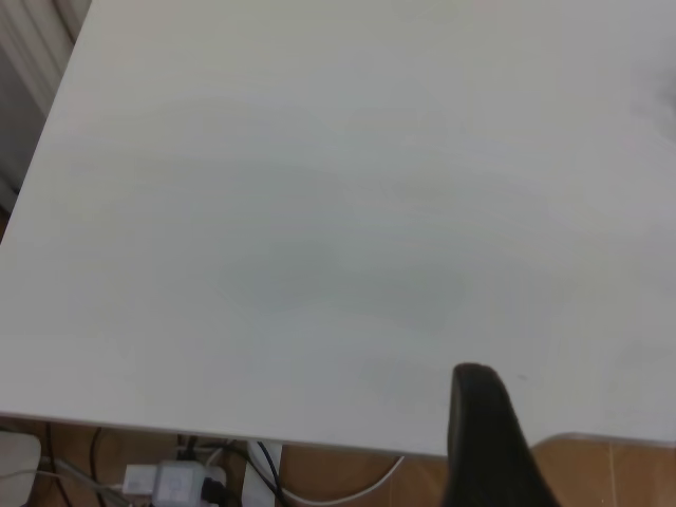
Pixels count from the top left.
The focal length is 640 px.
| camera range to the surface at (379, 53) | 61.1 cm |
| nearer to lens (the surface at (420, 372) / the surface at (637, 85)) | the surface at (420, 372) |
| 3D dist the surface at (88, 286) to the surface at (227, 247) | 11.3 cm |
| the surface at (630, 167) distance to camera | 55.1 cm |
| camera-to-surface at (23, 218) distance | 54.5 cm |
